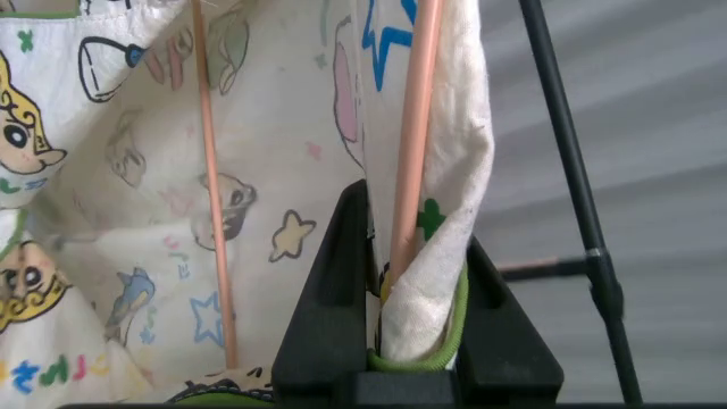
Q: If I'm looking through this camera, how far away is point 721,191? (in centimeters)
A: Approx. 79.5 centimeters
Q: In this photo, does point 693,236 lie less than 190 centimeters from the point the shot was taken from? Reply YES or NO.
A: YES
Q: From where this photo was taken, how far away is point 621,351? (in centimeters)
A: Approx. 47.4 centimeters
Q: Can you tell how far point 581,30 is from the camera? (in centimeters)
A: Approx. 90.5 centimeters
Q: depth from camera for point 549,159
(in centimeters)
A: Approx. 97.1 centimeters
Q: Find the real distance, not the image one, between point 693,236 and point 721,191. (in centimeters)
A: Approx. 11.2 centimeters
